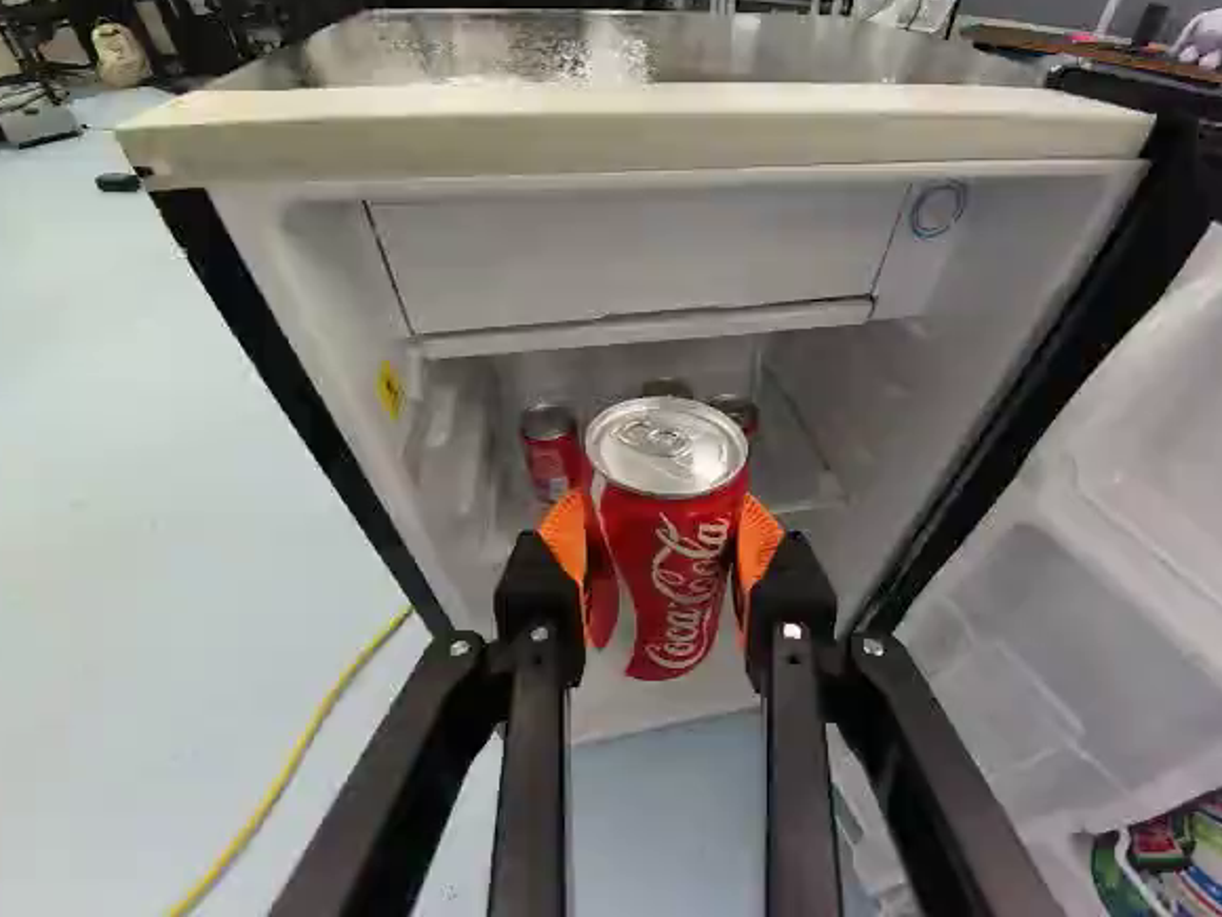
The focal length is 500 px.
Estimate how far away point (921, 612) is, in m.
0.387
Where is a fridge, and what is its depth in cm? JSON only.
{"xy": [1010, 315], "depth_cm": 32.8}
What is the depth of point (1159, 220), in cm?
24.4
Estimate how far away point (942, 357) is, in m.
0.392
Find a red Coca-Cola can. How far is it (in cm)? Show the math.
Pixel: (668, 454)
Edge pixels: (606, 544), (734, 529)
Size in the image = sqrt((734 - 606)^2 + (544 - 529)^2) = 129 px
Actual size: about 3.8 cm
Distance = focal length * actual size / size in the image = 500 * 3.8 / 129 = 14.7 cm
